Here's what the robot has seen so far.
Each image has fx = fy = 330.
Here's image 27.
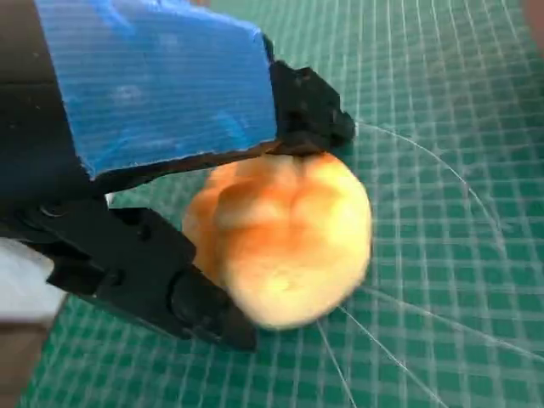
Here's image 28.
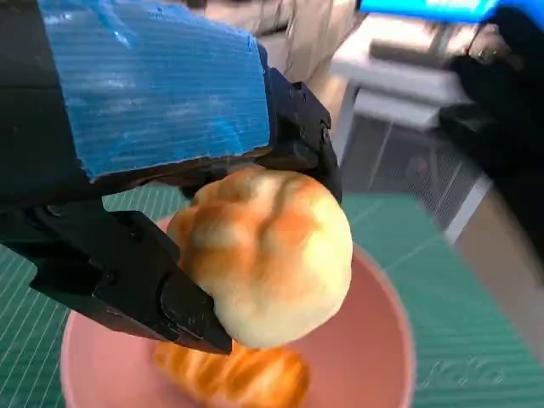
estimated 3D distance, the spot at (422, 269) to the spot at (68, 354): 13.8 in
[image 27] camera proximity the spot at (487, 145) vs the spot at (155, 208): The spot at (487, 145)
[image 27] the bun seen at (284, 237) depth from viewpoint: 4.6 in
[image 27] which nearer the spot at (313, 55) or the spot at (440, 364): The spot at (440, 364)
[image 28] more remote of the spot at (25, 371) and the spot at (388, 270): The spot at (388, 270)
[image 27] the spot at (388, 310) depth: 5.1 in
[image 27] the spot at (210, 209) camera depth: 5.3 in
